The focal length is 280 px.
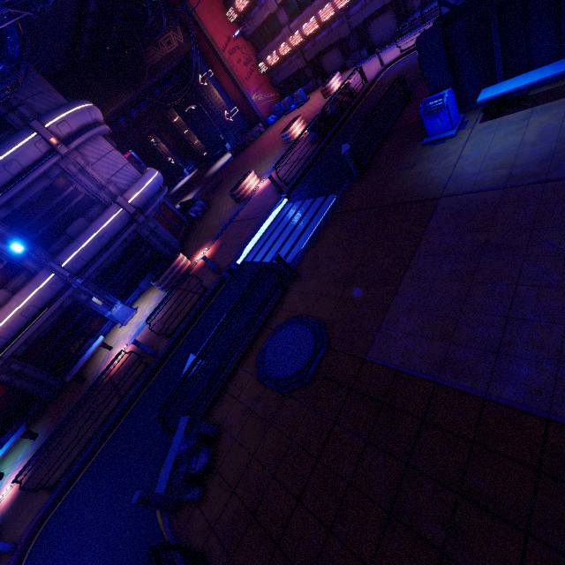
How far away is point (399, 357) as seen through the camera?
5457 mm

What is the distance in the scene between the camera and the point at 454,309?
5426 mm

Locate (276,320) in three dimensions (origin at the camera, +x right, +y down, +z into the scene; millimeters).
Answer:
(-170, 1135, 8352)

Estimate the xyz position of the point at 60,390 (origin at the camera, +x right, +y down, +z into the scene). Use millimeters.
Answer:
(-12078, 5883, 15367)

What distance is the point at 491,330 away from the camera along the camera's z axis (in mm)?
4812

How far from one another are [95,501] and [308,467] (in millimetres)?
7291

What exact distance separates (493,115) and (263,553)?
12.1 metres

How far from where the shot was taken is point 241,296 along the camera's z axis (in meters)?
7.95

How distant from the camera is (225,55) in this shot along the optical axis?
26547 millimetres

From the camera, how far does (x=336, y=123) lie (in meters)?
17.2

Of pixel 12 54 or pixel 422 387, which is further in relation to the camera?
pixel 12 54

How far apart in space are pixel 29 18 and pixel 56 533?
21.8 metres

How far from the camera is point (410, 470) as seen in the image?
4.23 m

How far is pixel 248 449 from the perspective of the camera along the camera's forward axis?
6098 mm

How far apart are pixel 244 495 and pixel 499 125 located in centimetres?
1143

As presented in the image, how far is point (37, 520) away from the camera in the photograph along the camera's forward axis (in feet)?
29.6

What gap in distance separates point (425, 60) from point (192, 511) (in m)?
13.9

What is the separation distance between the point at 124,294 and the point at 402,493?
17839 millimetres

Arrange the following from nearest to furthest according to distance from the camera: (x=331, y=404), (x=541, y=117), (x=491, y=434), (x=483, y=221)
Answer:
(x=491, y=434) → (x=331, y=404) → (x=483, y=221) → (x=541, y=117)

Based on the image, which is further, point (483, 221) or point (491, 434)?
point (483, 221)

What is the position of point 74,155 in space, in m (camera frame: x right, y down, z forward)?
(-11.07, -6.75, 15.05)

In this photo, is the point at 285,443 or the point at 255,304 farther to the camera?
the point at 255,304

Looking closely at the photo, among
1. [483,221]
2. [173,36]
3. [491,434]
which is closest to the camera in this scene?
[491,434]
